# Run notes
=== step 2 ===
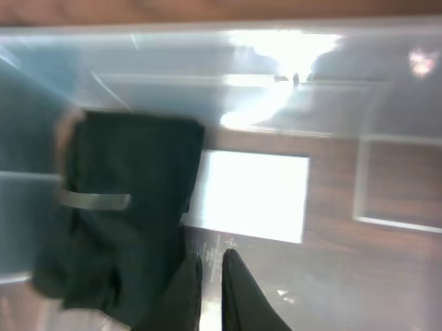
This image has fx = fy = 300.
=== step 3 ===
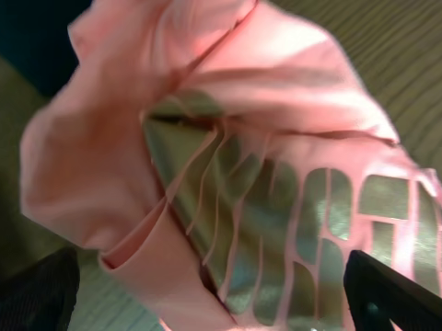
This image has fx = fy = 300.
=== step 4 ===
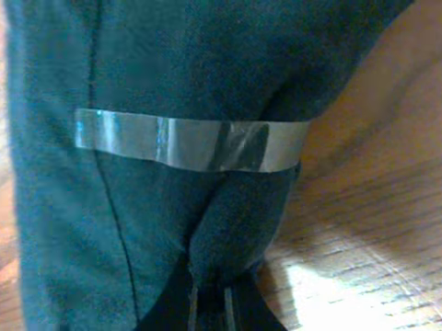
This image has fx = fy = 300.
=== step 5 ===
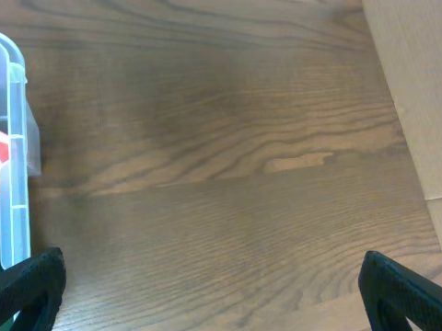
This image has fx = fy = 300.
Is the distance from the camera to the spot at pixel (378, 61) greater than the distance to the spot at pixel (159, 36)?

Yep

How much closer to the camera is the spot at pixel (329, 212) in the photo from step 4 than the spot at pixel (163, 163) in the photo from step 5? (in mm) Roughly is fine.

271 mm

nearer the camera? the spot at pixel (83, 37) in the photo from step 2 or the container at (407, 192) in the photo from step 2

The spot at pixel (83, 37) in the photo from step 2

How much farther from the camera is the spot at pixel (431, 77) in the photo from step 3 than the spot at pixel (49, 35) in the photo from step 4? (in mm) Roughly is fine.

39 mm

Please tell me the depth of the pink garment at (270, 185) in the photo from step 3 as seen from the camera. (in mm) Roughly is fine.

110 mm

